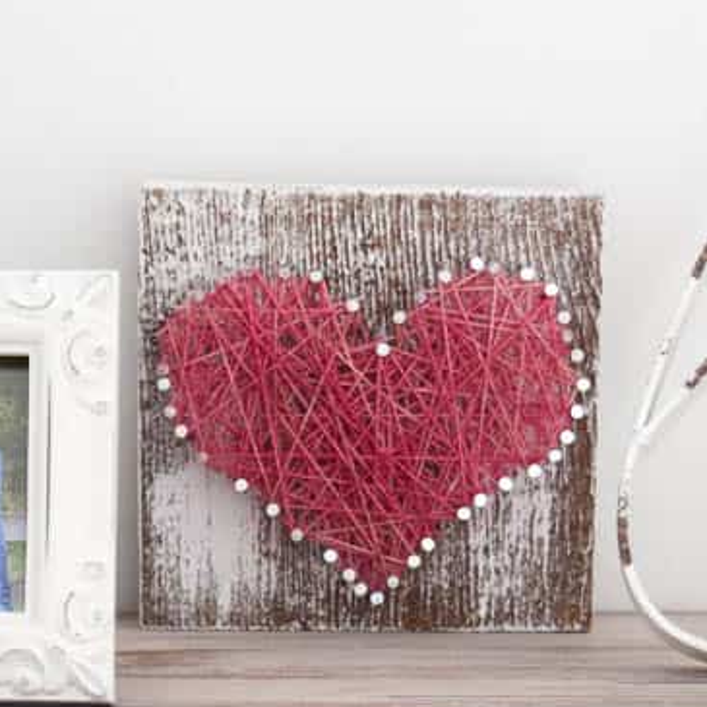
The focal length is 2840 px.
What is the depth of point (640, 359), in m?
0.811
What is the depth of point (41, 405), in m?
0.702
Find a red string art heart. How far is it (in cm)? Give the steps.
Pixel: (372, 405)
Edges: (163, 405), (582, 405)
Size in pixels = 582 - 163 = 419 px
Physical size: about 11.3 cm
Depth = focal length * physical size / size in pixels = 2840 * 11.3 / 419 = 76.6 cm
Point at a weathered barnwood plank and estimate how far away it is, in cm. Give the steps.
Pixel: (386, 276)
Edges: (345, 192), (382, 634)
Size in pixels = sqrt((382 - 345)^2 + (634 - 192)^2) = 444 px
Physical size: about 12.1 cm
Depth = focal length * physical size / size in pixels = 2840 * 12.1 / 444 = 77.4 cm
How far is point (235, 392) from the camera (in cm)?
76.2
